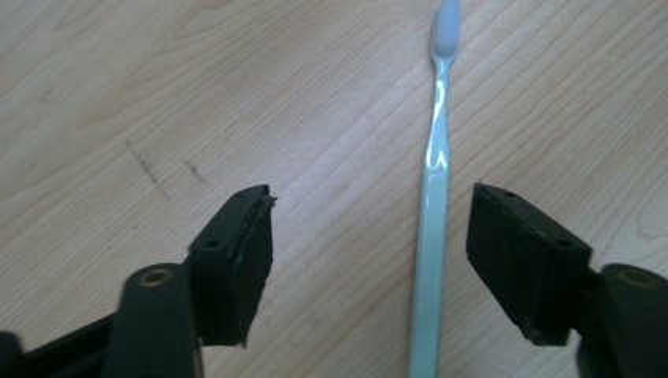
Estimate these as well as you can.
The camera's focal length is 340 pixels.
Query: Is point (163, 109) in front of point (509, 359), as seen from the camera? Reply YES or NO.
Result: NO
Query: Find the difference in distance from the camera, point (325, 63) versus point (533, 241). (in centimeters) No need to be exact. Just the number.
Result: 11
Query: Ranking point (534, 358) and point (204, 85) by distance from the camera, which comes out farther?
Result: point (204, 85)
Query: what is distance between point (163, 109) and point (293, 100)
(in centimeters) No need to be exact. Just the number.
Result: 7
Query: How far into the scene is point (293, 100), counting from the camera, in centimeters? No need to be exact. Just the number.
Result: 18
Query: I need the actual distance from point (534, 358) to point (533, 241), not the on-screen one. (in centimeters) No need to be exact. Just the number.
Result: 12
